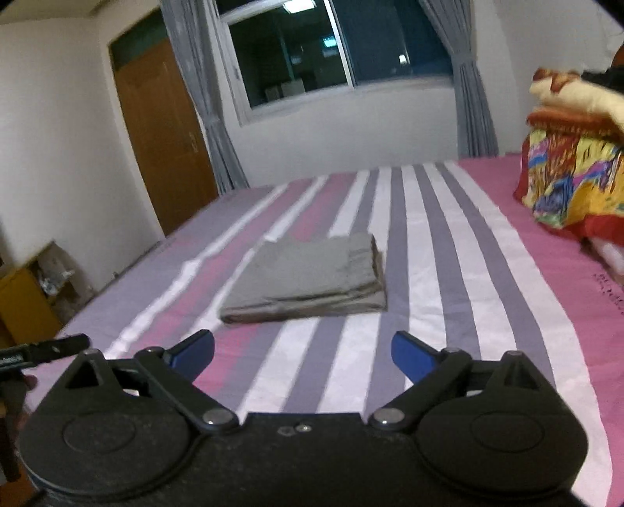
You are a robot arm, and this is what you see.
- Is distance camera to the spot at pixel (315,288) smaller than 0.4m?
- nope
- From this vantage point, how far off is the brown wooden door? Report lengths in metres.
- 2.072m
